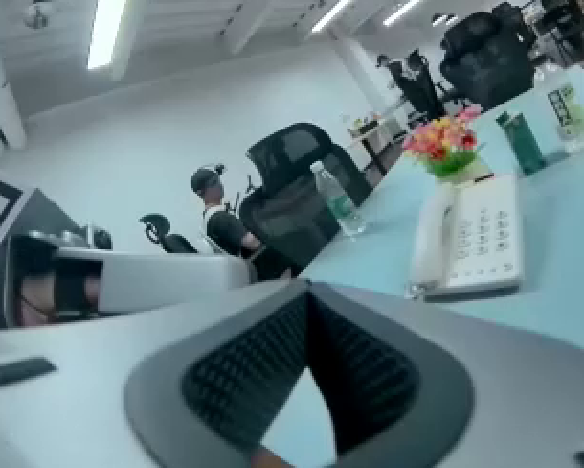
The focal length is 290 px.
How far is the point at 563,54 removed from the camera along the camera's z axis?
2256 mm

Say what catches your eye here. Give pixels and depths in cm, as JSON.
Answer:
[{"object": "telephone", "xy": [485, 234], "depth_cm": 37.3}]

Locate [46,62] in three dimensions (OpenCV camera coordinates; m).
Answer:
(-2.404, -1.396, 1.976)

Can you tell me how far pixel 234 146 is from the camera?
3.139 meters

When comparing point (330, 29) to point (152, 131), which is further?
point (330, 29)

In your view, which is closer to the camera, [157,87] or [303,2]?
[157,87]

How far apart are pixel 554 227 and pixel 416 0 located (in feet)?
17.238

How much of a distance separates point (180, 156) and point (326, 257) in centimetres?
249.0

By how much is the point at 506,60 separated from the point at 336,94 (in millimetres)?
3311

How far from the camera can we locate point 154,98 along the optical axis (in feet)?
8.870

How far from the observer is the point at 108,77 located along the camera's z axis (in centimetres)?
244.2

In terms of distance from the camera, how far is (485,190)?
0.416m

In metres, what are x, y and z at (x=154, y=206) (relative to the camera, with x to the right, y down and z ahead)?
(-1.298, -0.207, 2.648)

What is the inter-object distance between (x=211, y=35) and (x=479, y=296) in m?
4.014

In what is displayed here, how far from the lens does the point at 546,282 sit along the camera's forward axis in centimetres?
29.1

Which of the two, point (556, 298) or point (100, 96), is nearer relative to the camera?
point (556, 298)

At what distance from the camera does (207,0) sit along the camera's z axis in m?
2.399

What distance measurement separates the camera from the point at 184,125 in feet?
9.380
